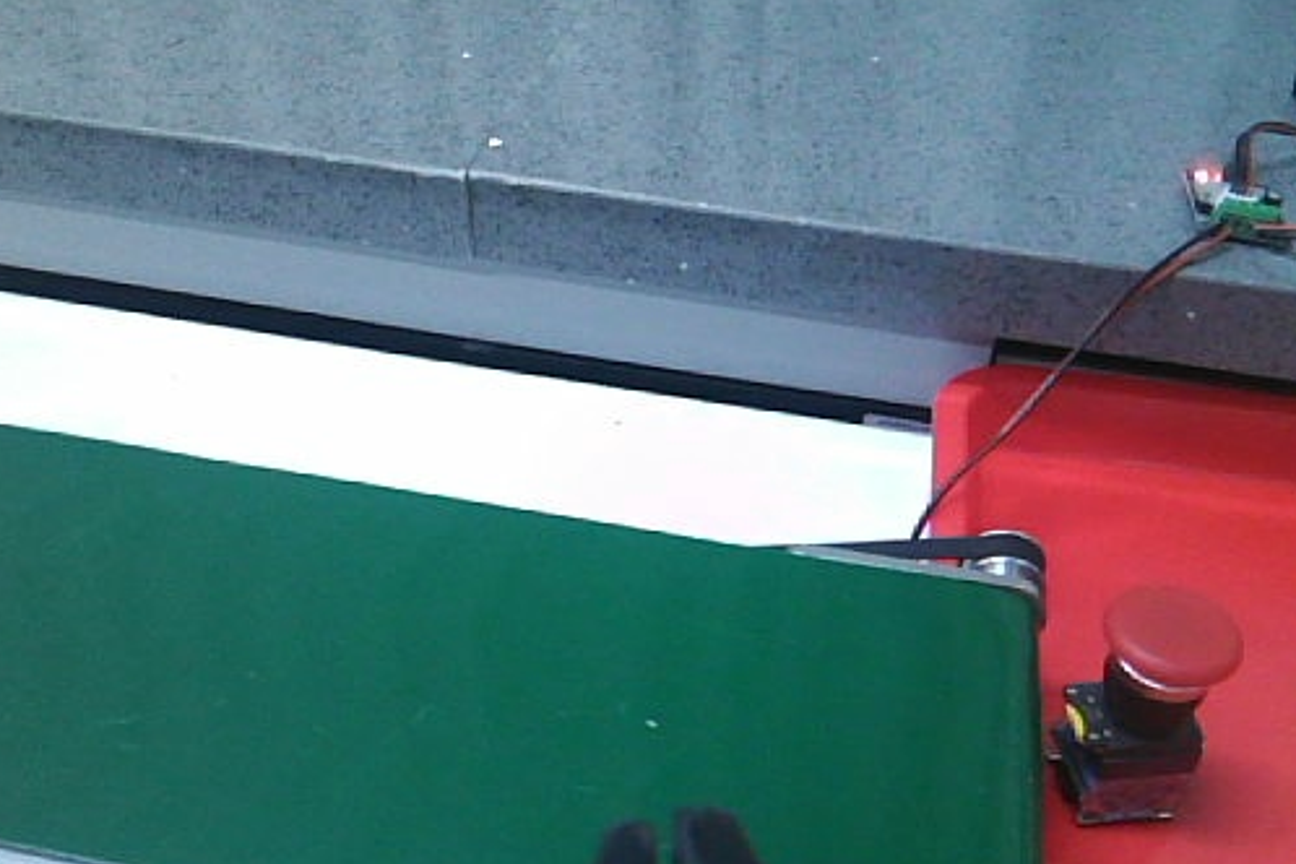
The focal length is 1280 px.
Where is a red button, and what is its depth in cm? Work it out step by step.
Pixel: (1177, 638)
Endpoints: (1107, 637), (1240, 637)
Apparent span = 1240 - 1107 = 133 px
Physical span ≈ 3.7 cm
Distance from the camera = focal length * physical span / apparent span = 1280 * 3.7 / 133 = 35.6 cm
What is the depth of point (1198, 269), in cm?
48.0
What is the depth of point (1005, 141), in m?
0.553
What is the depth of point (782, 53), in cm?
61.2
